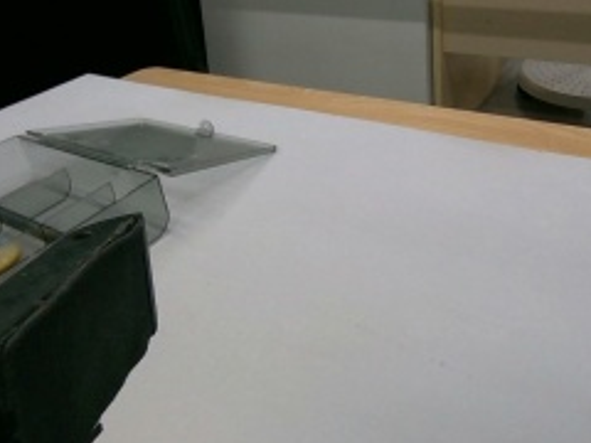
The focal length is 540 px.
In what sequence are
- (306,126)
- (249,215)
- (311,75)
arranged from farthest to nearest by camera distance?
(311,75)
(306,126)
(249,215)

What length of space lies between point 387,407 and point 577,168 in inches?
10.09

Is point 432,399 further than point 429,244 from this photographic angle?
No

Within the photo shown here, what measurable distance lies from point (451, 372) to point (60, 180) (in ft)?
1.132

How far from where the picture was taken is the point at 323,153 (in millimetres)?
467

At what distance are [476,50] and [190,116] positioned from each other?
1.130 m

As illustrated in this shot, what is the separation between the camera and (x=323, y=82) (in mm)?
1744

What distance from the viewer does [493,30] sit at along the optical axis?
54.66 inches

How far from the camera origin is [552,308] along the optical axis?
281 millimetres

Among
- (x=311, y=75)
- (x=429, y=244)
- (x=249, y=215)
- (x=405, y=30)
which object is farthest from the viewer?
(x=311, y=75)

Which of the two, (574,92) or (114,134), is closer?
(114,134)

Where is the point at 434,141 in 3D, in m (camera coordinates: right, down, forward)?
(0.123, -0.071, 0.459)

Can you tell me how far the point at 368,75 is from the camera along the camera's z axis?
5.410ft

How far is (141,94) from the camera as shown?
65.3 centimetres

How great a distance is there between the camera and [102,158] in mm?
416

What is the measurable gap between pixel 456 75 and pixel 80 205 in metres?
1.438

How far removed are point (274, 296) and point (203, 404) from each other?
78 mm

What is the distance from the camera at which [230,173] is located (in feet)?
1.521

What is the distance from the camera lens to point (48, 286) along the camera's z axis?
2.83 inches

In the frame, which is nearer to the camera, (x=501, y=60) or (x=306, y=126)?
(x=306, y=126)

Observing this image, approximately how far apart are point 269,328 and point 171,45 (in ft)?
4.667

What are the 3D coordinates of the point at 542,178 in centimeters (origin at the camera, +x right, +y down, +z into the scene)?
(18.8, -3.3, 38.7)

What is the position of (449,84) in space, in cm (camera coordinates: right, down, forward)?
(48.1, -42.7, 161.2)
